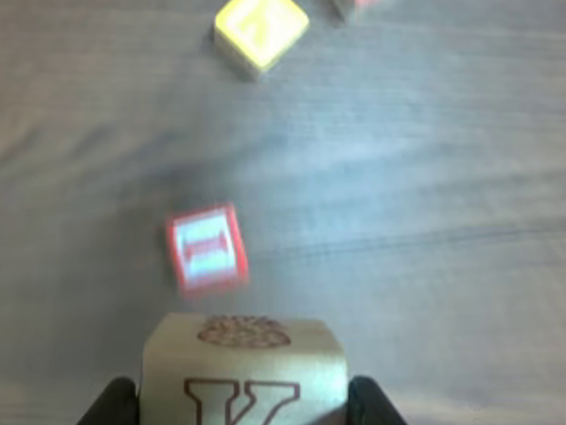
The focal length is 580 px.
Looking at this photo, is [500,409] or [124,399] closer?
[124,399]

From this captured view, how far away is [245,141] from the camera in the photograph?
0.275m

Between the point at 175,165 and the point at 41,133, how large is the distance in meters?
0.065

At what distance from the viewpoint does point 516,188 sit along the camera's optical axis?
287mm

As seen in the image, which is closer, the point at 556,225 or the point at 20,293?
the point at 20,293

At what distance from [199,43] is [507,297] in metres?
0.191

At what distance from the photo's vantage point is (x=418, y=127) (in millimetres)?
282

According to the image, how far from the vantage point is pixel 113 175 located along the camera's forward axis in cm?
26.9

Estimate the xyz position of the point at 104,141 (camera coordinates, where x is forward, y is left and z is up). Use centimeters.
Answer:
(26.8, 8.5, 3.3)

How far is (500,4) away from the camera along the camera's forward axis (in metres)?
0.285

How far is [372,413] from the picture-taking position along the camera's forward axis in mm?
81

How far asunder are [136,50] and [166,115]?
1.33 inches

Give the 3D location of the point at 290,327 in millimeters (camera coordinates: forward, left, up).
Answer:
(100, -1, -20)

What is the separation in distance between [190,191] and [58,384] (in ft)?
0.366

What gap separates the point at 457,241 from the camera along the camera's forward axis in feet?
0.935

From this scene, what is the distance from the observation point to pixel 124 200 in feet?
0.885

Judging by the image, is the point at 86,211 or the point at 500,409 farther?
the point at 500,409

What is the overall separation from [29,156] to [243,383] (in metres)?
0.220

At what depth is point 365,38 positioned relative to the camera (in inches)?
10.98

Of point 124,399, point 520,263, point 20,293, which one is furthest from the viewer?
point 520,263

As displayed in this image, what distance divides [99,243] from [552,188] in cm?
21.8

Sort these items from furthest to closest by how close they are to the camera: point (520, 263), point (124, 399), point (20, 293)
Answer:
point (520, 263) > point (20, 293) > point (124, 399)

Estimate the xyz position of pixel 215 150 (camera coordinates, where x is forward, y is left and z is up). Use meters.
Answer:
(0.273, 0.033, 0.029)
